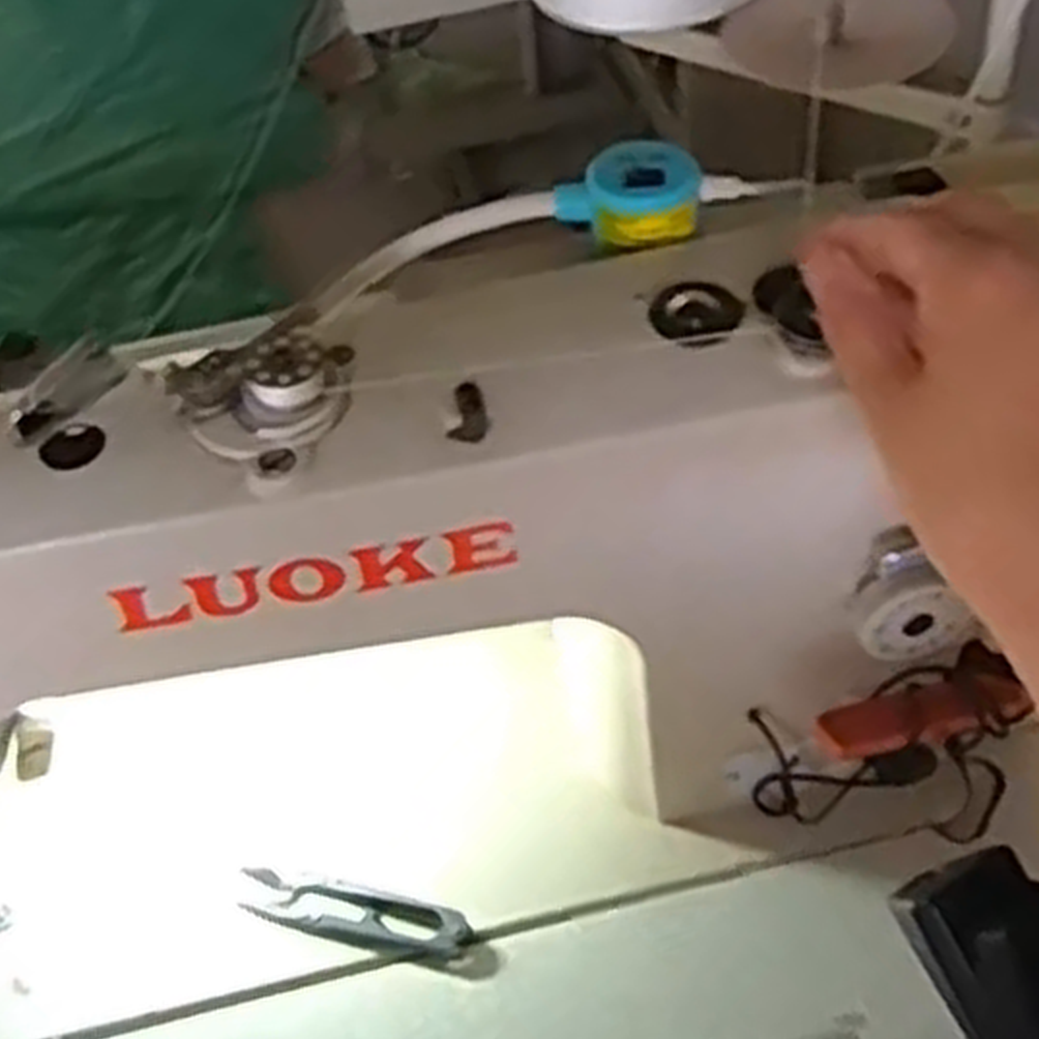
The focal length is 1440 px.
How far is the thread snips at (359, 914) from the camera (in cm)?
57.1
